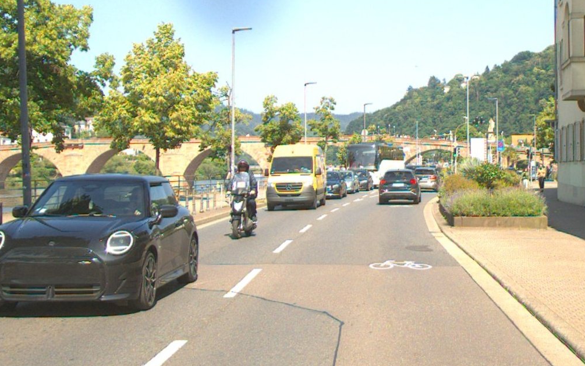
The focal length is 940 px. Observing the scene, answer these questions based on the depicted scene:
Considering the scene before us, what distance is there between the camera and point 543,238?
20.1 meters

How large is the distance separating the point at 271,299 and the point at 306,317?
52.2 inches

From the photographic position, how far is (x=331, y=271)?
14.0m

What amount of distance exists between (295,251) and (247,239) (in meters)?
3.58

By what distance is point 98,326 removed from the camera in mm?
9349

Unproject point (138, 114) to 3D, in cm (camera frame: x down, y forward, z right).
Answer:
(-309, 4528, -717)

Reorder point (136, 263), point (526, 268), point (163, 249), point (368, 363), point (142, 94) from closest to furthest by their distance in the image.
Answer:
point (368, 363) < point (136, 263) < point (163, 249) < point (526, 268) < point (142, 94)

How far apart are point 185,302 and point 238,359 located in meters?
3.45

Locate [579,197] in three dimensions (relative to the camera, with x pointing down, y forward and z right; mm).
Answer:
(573, 36004, 11234)

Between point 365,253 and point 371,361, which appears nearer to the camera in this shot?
point 371,361

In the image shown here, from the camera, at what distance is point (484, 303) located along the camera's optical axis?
10661mm

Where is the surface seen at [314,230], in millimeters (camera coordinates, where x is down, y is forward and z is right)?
(1125, 23468, 563)

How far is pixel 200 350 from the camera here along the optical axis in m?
7.88

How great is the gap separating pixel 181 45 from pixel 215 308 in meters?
34.9

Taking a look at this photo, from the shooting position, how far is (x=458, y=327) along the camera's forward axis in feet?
29.7

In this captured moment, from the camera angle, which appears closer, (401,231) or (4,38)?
(401,231)

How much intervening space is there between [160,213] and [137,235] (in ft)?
4.10

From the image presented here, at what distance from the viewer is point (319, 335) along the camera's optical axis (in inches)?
337

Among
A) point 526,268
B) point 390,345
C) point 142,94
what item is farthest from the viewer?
point 142,94

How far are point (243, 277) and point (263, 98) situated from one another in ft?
182

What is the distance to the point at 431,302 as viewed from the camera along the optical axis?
10.8 m

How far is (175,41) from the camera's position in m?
44.5

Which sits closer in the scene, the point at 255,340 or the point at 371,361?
the point at 371,361
